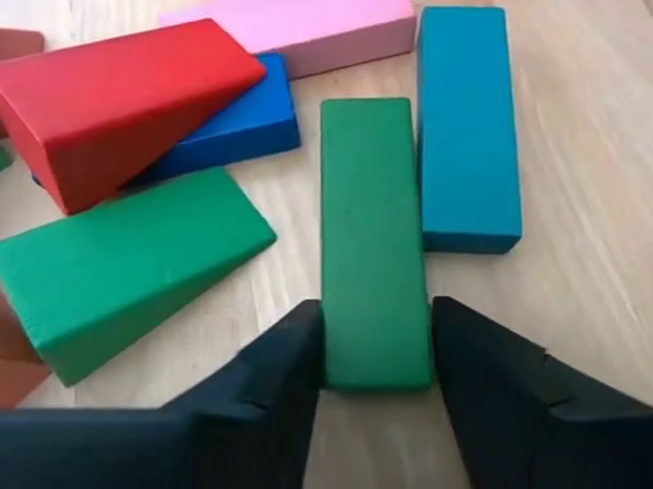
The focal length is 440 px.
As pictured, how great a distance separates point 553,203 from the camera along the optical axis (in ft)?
0.39

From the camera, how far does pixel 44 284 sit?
0.10 meters

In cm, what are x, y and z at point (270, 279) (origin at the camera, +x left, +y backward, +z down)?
(1.5, -11.7, 0.9)

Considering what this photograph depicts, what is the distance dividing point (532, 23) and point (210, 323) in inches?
5.39

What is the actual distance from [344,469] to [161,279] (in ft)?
0.20

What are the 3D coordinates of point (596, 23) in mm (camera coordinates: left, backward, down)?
(-88, -140, -72)

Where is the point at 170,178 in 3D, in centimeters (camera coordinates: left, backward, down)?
(4.4, -12.5, -1.8)

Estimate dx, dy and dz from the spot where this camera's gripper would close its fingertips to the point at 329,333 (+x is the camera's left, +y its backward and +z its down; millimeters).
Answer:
(12, 12, -1)

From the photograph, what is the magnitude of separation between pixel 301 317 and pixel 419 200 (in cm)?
4.1

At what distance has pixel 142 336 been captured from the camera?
0.11 meters

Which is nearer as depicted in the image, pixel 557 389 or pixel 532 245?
pixel 557 389

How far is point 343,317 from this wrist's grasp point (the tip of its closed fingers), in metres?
0.01

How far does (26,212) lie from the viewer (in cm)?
12.9

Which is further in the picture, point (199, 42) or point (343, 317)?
point (199, 42)

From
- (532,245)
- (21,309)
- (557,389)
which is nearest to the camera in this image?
(557,389)

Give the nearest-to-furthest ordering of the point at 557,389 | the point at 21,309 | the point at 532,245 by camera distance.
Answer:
the point at 557,389, the point at 21,309, the point at 532,245

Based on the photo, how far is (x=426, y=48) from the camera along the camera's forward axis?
0.407 ft

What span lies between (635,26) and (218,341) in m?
0.16

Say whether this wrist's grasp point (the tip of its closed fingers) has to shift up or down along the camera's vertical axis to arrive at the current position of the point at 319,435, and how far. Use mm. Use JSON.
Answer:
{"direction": "down", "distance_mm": 24}

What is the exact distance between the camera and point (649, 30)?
0.14 m

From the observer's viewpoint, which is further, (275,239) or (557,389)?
(275,239)

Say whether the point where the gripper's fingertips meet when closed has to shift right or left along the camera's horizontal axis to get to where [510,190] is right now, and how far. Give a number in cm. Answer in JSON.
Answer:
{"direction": "right", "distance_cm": 3.3}

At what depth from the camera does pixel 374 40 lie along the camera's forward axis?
0.13m

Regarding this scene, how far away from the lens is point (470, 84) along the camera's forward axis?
0.12 metres

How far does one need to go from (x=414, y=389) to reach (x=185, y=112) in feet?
0.28

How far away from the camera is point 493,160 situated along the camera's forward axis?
0.11m

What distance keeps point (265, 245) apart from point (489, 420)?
0.07m
